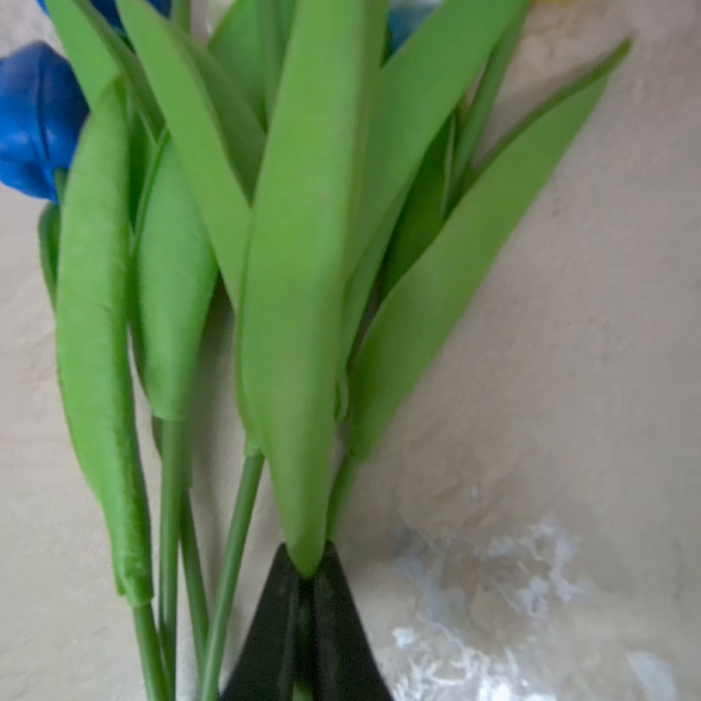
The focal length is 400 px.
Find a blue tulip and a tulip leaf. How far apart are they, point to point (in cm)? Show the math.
Blue tulip: at (33, 113), depth ≈ 10.7 cm
Tulip leaf: at (423, 308), depth ≈ 9.5 cm
Offset across the image ≈ 11.4 cm
Depth offset = 10.7 - 9.5 = 1.2 cm
Distance = √(offset across the image² + depth offset²) = √(11.4² + 1.2²) = 11.5 cm
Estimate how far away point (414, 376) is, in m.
0.099
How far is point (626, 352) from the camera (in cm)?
9.7
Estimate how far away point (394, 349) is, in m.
0.098
